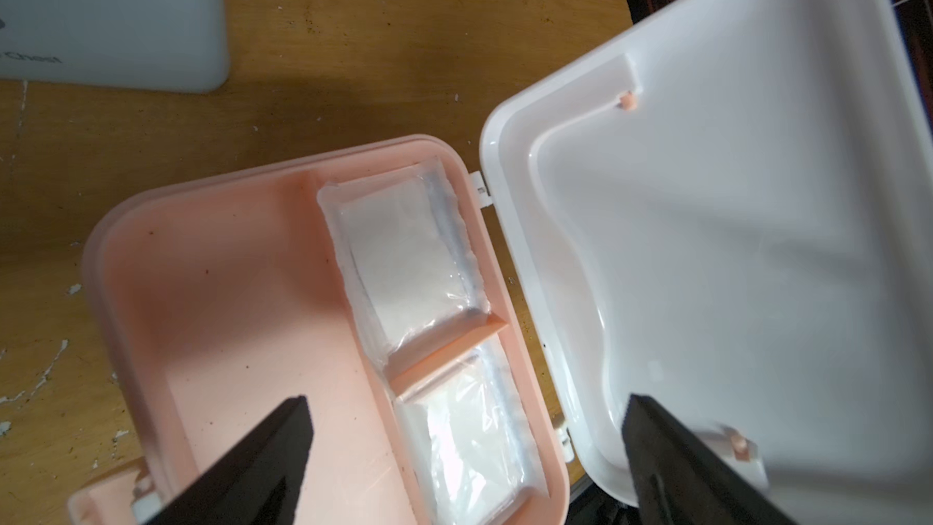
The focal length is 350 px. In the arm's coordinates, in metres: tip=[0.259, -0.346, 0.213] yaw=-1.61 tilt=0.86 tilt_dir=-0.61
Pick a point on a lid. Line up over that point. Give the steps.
Lid: pixel (723, 223)
Going straight down, the gripper lands at: (362, 365)
Error right in the image ≈ 0.118 m
Error up in the image ≈ 0.059 m
Image right, in the arm's axes = (cos(yaw), sin(yaw)) = (cos(-1.61), sin(-1.61)) = (-0.039, -0.999)
Image up, in the arm's axes = (-sin(yaw), cos(yaw)) = (0.999, -0.039)
Move = error right × image right + error up × image up = 0.118 × (-0.039, -0.999) + 0.059 × (0.999, -0.039) = (0.054, -0.120) m
Goal = tip + move = (0.259, -0.346) + (0.054, -0.120) = (0.313, -0.466) m
Distance to move = √(0.054² + (-0.120)²) = 0.132 m
Lined up before moving (within 0.02 m)? 0.132 ≥ 0.02, so no
